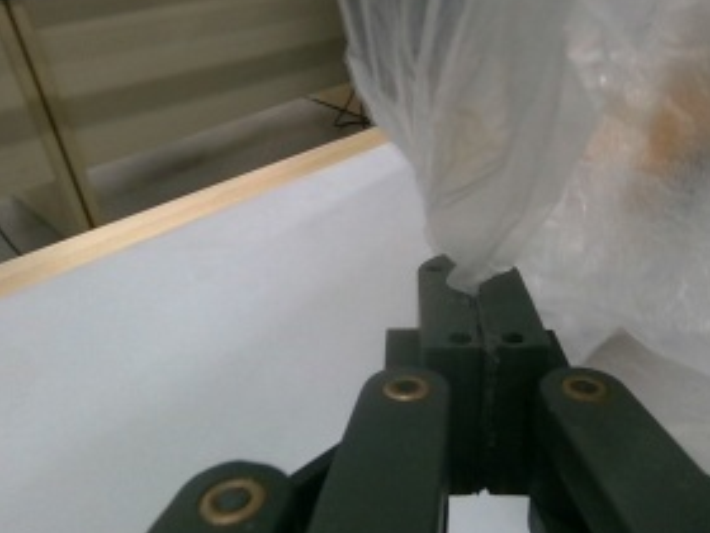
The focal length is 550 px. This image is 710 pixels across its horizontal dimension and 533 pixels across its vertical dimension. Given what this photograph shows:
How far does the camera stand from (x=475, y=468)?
0.080m

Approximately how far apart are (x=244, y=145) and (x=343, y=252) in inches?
65.38

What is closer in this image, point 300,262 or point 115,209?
point 300,262

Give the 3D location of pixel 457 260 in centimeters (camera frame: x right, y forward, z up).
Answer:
(2.0, 10.6, 0.1)

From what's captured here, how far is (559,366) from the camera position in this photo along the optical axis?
0.258 ft

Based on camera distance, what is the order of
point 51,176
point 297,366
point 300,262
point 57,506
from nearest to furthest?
point 57,506, point 297,366, point 300,262, point 51,176

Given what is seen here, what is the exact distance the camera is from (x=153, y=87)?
59.09 inches

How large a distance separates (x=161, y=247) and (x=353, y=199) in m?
0.139

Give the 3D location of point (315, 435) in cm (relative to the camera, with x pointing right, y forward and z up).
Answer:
(-1.7, 25.8, -7.8)

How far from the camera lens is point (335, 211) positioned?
16.11 inches

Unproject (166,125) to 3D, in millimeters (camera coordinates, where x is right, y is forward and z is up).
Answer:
(-515, 1573, 388)

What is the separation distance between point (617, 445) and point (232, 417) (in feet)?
0.768

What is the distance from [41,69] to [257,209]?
3.882ft

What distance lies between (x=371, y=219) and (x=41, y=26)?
1.242m

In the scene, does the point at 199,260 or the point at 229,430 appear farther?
the point at 199,260

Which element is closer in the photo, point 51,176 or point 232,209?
point 232,209

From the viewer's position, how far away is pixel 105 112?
4.794 ft

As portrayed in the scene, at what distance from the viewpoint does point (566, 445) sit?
0.199ft

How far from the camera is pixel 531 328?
8.1 cm

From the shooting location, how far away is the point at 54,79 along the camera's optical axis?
1357 millimetres

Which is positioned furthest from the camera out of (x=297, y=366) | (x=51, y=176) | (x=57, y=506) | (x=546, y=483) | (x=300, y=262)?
(x=51, y=176)

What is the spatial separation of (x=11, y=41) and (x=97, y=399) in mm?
1282

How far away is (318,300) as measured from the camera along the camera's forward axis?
13.08 inches
